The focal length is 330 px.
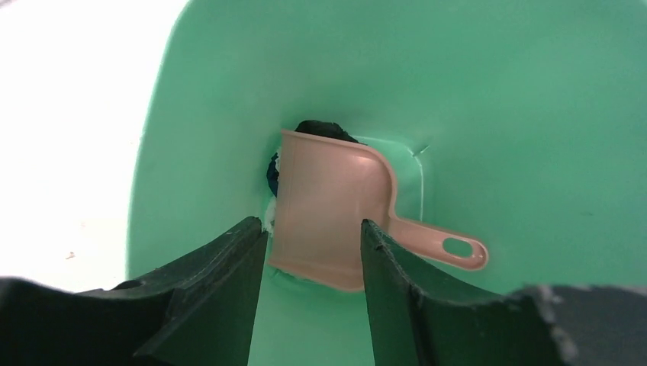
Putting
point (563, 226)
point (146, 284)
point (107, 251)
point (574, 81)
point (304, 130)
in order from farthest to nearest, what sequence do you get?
point (107, 251), point (304, 130), point (563, 226), point (574, 81), point (146, 284)

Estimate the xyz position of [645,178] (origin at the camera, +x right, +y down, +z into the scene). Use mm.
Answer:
(202, -5, 204)

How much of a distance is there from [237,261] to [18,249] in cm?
40.2

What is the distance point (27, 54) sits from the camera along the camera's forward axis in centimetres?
36.7

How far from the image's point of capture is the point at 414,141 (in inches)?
14.14

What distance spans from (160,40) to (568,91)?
0.393 meters

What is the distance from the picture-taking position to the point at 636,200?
210 mm

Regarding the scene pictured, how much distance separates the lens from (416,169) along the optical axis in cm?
37.5

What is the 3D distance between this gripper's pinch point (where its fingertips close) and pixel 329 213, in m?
0.185

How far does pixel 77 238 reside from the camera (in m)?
0.360

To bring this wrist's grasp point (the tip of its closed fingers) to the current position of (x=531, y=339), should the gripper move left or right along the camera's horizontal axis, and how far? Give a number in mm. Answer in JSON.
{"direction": "right", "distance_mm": 25}

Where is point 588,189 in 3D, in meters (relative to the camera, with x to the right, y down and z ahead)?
(0.190, 0.002, 0.232)

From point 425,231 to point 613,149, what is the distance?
0.461ft

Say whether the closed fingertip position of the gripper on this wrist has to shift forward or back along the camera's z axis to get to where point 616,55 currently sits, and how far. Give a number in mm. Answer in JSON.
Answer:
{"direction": "forward", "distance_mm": 24}

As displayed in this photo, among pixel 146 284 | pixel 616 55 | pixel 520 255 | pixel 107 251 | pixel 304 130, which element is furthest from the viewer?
pixel 107 251

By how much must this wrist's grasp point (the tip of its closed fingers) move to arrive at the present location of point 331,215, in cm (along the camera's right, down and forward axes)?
(1.5, 1.2, 18.4)

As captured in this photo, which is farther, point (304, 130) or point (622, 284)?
point (304, 130)

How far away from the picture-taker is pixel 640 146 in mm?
200

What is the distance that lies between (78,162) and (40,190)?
0.168ft

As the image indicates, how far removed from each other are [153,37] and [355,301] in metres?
0.374

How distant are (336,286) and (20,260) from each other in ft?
1.137

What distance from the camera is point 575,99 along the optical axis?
207mm

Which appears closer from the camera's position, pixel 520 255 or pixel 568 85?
pixel 568 85

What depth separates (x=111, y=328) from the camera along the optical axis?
0.048 m

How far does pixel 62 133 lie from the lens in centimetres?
36.4

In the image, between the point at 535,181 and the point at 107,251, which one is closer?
the point at 535,181

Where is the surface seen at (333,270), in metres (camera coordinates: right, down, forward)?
(0.012, 0.085, 0.339)
